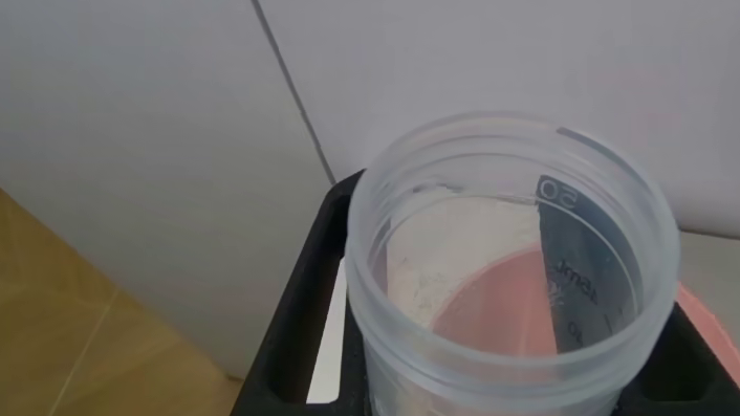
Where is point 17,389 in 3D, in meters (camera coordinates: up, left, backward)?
(-0.354, 0.687, -1.347)

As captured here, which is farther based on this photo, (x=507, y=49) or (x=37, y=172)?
(x=37, y=172)

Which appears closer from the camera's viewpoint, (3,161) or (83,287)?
(3,161)

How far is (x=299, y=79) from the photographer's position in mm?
382

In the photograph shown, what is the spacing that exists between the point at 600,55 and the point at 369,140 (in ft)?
0.522

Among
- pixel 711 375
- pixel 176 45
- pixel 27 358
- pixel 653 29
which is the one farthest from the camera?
pixel 27 358

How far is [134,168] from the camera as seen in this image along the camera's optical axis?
55.7cm

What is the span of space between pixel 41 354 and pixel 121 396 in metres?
0.218

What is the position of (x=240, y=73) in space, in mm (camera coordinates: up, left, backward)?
(77, 74, -395)

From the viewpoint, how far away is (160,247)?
716 millimetres

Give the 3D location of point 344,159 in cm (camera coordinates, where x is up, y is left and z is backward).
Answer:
(3.1, 1.6, -44.5)

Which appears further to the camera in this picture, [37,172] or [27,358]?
[27,358]

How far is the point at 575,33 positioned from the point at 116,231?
1.834ft

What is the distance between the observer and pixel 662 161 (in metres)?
0.345

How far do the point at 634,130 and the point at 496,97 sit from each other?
2.79 inches

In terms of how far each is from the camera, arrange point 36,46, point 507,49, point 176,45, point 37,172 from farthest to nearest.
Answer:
point 37,172
point 36,46
point 176,45
point 507,49

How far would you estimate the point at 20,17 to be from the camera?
1.353 ft

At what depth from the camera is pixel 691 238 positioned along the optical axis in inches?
15.38

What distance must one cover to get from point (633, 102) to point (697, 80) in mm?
31

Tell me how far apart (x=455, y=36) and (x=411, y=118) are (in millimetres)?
75

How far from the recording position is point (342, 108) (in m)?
0.394

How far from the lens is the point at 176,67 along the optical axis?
0.408 meters

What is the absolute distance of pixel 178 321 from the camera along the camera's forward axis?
98.3 centimetres
